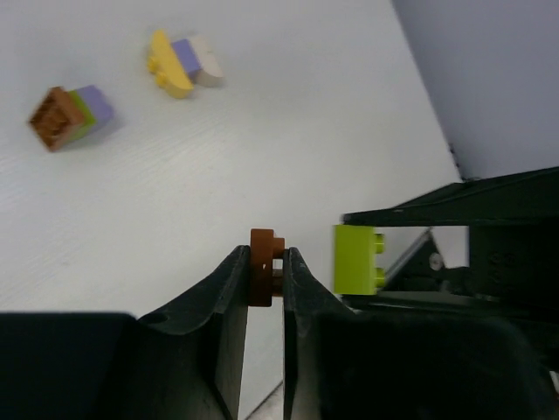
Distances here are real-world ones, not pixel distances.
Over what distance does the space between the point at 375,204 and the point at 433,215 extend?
383 millimetres

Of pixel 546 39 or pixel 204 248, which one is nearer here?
pixel 204 248

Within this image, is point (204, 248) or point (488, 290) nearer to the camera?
point (488, 290)

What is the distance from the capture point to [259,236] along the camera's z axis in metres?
0.138

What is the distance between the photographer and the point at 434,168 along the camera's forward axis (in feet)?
1.955

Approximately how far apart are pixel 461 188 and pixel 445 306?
0.065m

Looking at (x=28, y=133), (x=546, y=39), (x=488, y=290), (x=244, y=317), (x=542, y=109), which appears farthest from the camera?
(x=542, y=109)

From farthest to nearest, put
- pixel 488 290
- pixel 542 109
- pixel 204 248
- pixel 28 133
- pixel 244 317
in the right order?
pixel 542 109 → pixel 204 248 → pixel 28 133 → pixel 488 290 → pixel 244 317

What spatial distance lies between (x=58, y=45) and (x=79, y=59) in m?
0.018

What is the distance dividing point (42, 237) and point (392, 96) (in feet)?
1.676

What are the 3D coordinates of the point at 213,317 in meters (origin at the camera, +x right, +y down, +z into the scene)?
(-0.014, 0.023, 0.076)

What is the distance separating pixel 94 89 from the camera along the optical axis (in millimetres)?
299

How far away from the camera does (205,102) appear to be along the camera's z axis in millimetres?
384

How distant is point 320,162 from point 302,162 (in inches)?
1.15

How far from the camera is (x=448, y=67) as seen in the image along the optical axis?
0.592m

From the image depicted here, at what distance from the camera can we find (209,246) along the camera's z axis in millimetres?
381

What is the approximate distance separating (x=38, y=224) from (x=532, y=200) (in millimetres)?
353

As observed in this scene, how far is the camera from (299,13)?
0.455 m

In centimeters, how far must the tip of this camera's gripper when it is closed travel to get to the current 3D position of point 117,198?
24.1

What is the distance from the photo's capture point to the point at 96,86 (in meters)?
0.327

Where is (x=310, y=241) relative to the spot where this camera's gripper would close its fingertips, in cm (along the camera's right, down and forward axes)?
(5.1, 1.8, 30.3)

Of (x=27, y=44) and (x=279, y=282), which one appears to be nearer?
(x=279, y=282)

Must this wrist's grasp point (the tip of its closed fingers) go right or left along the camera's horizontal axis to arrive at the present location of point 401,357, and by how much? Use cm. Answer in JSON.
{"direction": "right", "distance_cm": 1.7}

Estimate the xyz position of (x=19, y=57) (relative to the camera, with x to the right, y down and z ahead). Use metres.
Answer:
(-0.225, -0.139, 0.297)

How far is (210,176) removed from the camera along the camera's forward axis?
385 mm

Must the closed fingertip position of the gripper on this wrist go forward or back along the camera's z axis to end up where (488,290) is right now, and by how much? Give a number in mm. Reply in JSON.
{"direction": "forward", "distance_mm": 24}

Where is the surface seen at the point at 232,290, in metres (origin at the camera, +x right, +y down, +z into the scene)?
(-0.012, 0.021, 0.097)
